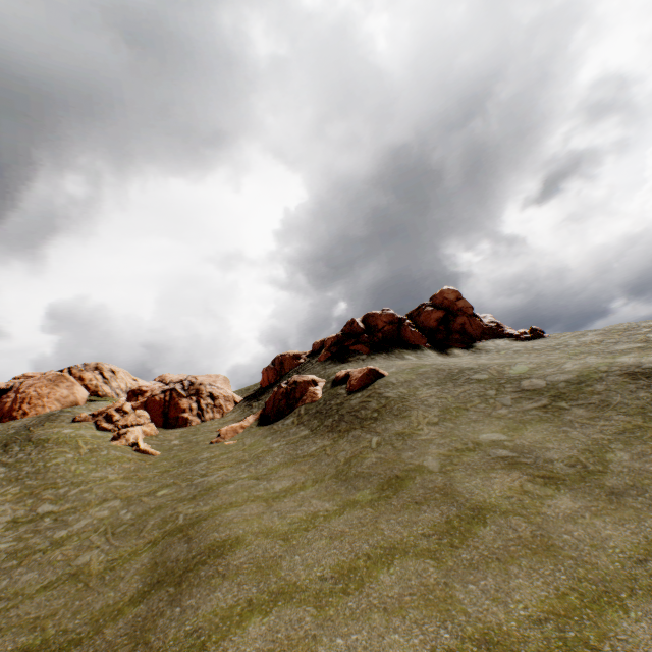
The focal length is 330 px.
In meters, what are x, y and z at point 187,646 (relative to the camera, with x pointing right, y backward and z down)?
(-2.76, -6.52, 6.40)

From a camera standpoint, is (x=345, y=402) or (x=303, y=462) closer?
(x=303, y=462)

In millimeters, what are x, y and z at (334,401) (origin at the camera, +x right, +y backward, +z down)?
(618, -23266, 5417)

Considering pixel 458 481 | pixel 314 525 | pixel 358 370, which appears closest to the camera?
pixel 314 525

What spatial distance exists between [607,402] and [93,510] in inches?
961

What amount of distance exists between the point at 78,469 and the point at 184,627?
1899 cm

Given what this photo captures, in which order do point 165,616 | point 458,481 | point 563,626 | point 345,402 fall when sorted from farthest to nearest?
point 345,402 → point 458,481 → point 165,616 → point 563,626

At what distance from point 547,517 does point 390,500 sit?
4.47m

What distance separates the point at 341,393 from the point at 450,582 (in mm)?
16906

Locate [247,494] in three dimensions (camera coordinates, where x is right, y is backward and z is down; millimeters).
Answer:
(-3375, -13938, 7208)

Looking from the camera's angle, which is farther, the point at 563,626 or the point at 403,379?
the point at 403,379

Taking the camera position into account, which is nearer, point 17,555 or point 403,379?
point 17,555

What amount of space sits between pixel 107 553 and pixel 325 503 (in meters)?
8.24

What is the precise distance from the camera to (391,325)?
34156mm

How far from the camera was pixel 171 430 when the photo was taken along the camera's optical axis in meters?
33.2

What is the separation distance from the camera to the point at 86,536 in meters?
13.6

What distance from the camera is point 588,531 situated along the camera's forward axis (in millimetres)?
8078

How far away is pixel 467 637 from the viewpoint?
5.80 m

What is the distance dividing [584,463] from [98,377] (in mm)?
69032

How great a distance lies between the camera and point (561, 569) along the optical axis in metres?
7.05

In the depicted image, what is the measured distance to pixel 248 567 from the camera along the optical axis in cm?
870

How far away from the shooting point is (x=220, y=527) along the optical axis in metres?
11.2

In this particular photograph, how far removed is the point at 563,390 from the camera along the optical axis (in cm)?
1627
